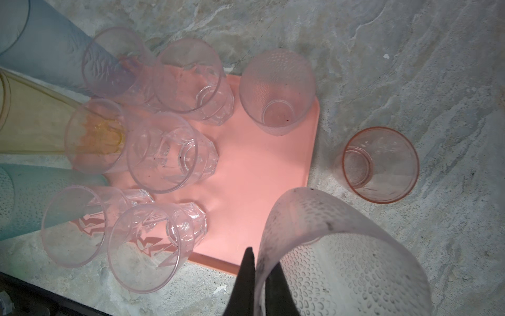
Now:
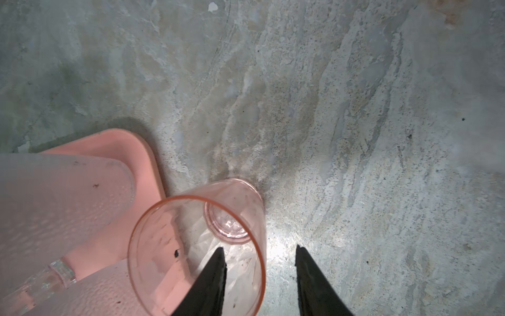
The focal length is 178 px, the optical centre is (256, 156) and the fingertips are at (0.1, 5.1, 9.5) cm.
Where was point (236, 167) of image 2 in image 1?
[361, 144]
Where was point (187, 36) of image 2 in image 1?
[365, 63]
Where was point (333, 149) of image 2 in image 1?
[425, 160]
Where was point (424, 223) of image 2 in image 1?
[465, 228]
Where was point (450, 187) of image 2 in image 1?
[486, 213]
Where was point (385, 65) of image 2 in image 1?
[471, 130]
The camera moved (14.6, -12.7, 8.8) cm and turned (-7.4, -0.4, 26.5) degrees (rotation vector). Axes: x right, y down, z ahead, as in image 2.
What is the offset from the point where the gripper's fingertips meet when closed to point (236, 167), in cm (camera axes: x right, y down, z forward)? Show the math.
In image 1: (361, 144)
Lens distortion: small
With the camera's turn undone = (361, 144) rotated by (7.4, 0.4, -26.5) degrees = (344, 73)
Disparity in x = 344 - 236 = 108 px
Pixels from centre = 344 - 256 = 88 px
Depth = (focal length * move right - pixels from centre * move ahead) / disparity = (178 * 14.6 - 88 * 8.8) / 108 = (2598.8 - 774.4) / 108 = 1824.4 / 108 = 16.9 cm
Right of the camera = (x - centre x) * depth / focal length = (236 - 256) * 16.9 / 178 = -1.9 cm
Down from the camera = (y - centre y) * depth / focal length = (167 - 156) * 16.9 / 178 = 1.0 cm
Offset = (right, down, depth) - fingertips = (-1.9, 1.0, 16.9) - (0.1, 5.1, 9.5) = (-2.0, -4.1, 7.4) cm
Between the fingers? no
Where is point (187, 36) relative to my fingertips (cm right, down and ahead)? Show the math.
In image 1: (365, 63)
Lens distortion: small
With the camera's turn undone = (365, 63) rotated by (7.4, 0.4, -26.5) degrees = (314, -13)
Disparity in x = 314 - 187 = 127 px
Pixels from centre = 314 - 256 = 58 px
Depth = (focal length * move right - pixels from centre * move ahead) / disparity = (178 * 14.6 - 58 * 8.8) / 127 = (2598.8 - 510.4) / 127 = 2088.4 / 127 = 16.4 cm
Right of the camera ≈ -6.4 cm
Down from the camera ≈ -10.3 cm
Offset = (right, down, depth) - fingertips = (-6.4, -10.3, 16.4) - (0.1, 5.1, 9.5) = (-6.5, -15.4, 6.9) cm
Between the fingers? no
